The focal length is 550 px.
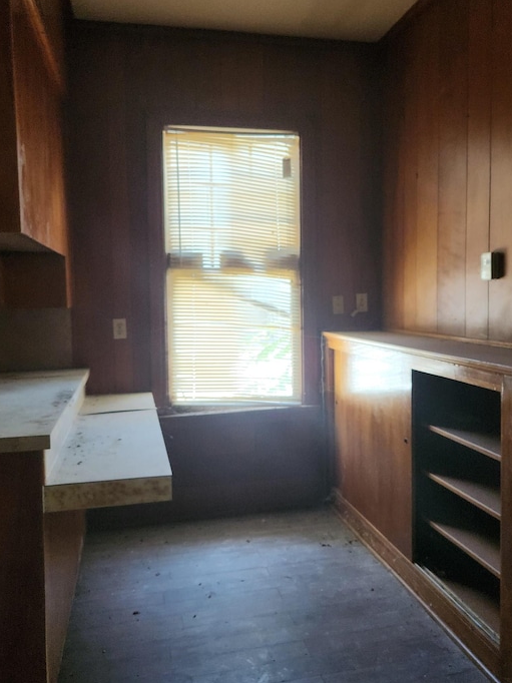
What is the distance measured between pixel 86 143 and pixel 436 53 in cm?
180

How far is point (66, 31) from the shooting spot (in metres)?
2.66

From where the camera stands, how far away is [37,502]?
151cm

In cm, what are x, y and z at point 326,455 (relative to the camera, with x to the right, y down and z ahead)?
(41, 66, 318)

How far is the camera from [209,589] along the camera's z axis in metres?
2.30

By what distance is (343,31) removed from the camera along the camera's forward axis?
2.93 m

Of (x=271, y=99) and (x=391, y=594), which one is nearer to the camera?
(x=391, y=594)

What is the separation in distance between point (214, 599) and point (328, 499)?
1125 millimetres

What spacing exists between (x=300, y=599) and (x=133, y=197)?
209cm

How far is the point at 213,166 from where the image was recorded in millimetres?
2957

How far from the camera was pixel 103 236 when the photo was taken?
288 cm

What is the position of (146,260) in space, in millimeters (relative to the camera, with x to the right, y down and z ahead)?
(-586, -435, 2937)

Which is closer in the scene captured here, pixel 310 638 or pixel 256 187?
pixel 310 638

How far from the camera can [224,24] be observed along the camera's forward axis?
9.29 ft

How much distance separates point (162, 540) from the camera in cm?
279

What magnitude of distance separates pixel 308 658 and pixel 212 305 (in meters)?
1.76

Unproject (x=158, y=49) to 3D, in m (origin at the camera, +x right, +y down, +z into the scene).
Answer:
(-0.52, -1.55, 2.86)

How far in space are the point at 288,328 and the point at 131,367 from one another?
2.93 feet

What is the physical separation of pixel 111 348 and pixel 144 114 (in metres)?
1.25

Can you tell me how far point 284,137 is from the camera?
3041 mm

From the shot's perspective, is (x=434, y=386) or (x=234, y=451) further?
(x=234, y=451)
